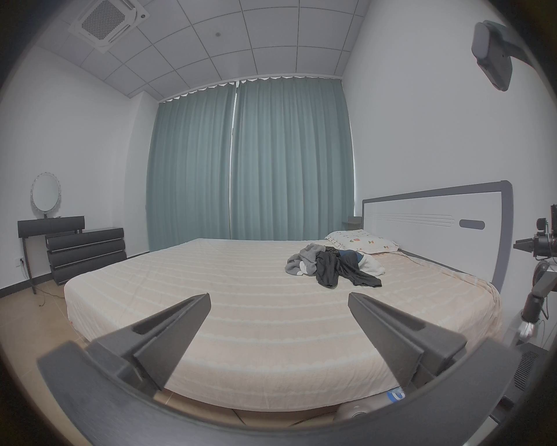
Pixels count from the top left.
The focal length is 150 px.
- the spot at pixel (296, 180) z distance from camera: 1.93 metres.
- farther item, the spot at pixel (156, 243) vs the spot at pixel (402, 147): The spot at pixel (156, 243).
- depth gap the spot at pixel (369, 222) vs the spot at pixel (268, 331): 1.10 metres.
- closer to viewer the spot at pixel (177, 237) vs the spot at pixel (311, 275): The spot at pixel (311, 275).
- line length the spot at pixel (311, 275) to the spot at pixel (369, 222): 1.13 metres.
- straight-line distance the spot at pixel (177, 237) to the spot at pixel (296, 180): 1.98 metres.
